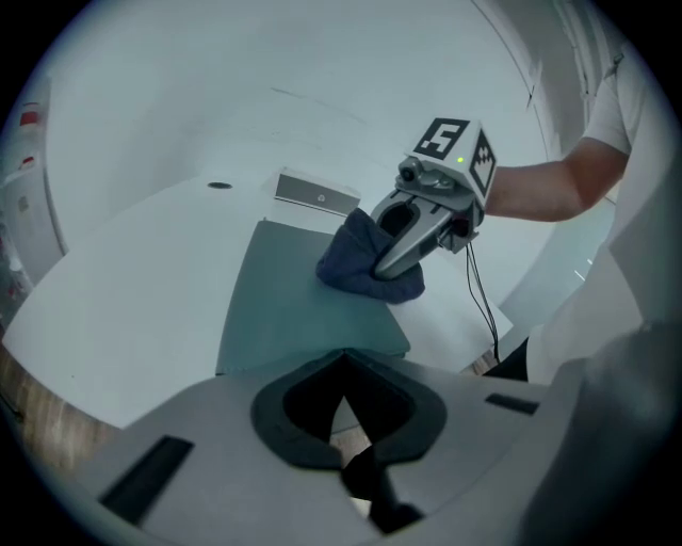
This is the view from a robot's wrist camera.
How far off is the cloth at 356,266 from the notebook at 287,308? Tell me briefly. Looks like 2.8 in.
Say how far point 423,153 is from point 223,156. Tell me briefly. It's about 21.6 in.
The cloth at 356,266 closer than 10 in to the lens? yep
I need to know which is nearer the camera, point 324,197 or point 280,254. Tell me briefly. Closer: point 280,254
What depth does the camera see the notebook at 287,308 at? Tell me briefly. About 5.0 in from the camera.
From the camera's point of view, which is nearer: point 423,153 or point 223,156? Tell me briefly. Point 423,153 sits closer.
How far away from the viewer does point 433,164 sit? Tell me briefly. It's 4.9 in away.
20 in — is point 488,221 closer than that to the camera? nope
